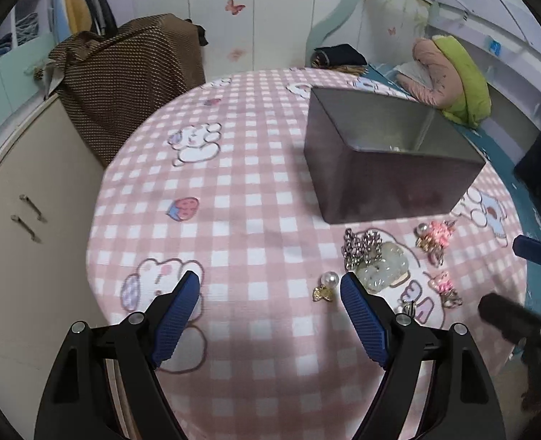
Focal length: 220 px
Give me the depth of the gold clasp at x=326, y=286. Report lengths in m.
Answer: The camera is 0.132 metres from the gold clasp at x=326, y=286.
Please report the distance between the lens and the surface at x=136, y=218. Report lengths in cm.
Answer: I'd estimate 16.1 centimetres.
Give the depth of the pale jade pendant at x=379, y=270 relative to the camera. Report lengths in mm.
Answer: Approximately 131 millimetres.
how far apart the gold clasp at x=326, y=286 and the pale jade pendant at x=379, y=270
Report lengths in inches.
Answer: 1.5 inches
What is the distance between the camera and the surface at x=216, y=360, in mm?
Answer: Its depth is about 105 millimetres.
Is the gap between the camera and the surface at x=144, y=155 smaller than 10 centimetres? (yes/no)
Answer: no
